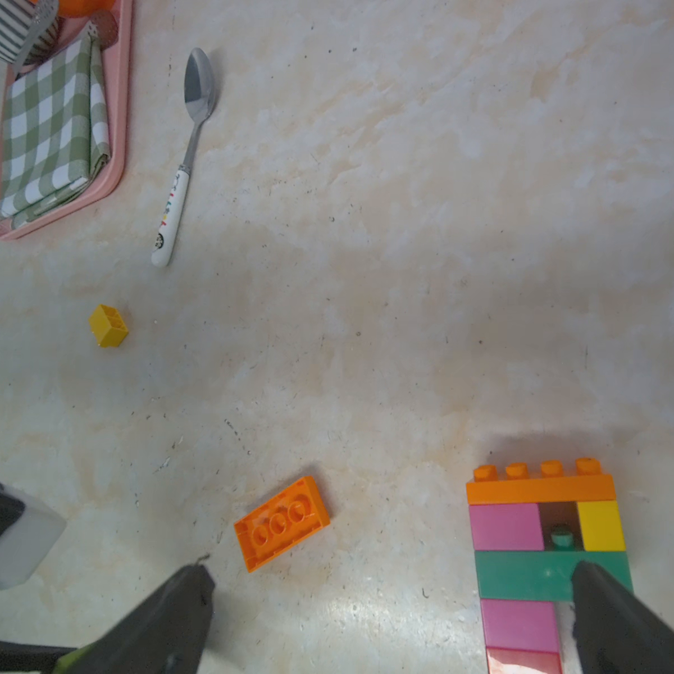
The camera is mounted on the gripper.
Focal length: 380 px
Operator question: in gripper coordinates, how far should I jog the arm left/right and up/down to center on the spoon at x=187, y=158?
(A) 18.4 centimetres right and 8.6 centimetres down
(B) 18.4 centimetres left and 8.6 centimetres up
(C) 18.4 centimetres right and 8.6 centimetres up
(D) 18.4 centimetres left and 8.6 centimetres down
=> B
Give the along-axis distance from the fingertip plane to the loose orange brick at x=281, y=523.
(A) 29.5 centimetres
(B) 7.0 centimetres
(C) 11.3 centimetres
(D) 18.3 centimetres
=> C
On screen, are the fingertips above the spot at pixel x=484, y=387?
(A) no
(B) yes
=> A
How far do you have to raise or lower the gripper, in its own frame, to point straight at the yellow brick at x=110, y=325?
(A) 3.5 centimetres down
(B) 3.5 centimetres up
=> A
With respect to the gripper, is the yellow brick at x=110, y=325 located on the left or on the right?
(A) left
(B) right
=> A
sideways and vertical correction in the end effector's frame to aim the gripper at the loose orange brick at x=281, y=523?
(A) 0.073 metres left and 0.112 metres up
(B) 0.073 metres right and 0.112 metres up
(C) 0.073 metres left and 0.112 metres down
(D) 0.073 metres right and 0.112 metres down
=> C
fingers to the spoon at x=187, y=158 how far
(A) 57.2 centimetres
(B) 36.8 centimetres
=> B
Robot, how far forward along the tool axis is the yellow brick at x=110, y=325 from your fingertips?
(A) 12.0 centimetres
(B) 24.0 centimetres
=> B
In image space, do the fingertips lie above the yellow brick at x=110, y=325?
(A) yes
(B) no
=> B
